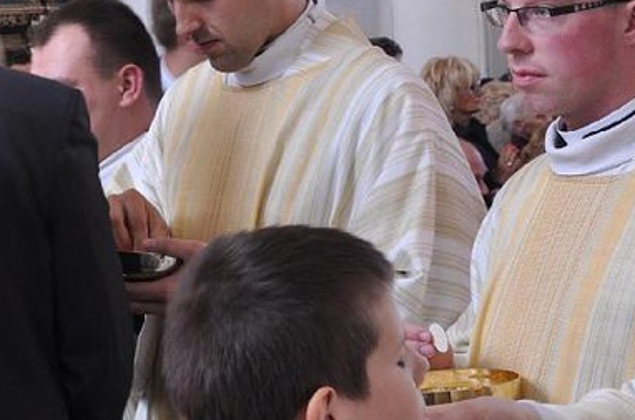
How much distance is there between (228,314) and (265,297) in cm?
5

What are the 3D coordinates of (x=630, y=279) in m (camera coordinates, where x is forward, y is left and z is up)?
(3.28, -0.56, -0.13)

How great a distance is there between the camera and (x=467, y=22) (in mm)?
20128

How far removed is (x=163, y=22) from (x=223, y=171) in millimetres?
2590

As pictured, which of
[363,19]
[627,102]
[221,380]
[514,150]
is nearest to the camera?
[221,380]

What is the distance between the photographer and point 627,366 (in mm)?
3238

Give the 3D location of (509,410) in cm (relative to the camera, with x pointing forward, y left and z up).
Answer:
(278, -29, -30)

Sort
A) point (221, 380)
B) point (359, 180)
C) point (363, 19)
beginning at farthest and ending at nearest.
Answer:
point (363, 19)
point (359, 180)
point (221, 380)

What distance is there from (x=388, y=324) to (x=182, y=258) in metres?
1.41

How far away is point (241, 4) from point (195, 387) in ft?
5.91

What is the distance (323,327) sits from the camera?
7.90 ft

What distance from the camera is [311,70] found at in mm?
4224

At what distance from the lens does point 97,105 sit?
5.06 m

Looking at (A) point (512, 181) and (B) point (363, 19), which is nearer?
(A) point (512, 181)

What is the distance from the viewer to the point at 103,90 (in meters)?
5.05

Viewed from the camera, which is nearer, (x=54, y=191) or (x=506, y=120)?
(x=54, y=191)

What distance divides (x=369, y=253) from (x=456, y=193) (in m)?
1.56

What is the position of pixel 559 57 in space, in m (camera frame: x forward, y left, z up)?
(3.41, -0.45, 0.28)

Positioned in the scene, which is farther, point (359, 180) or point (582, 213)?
point (359, 180)

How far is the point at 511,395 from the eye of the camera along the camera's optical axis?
10.4 ft

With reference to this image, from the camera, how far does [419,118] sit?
160 inches

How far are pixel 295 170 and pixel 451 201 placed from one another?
378 mm

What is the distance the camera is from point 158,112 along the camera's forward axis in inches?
182
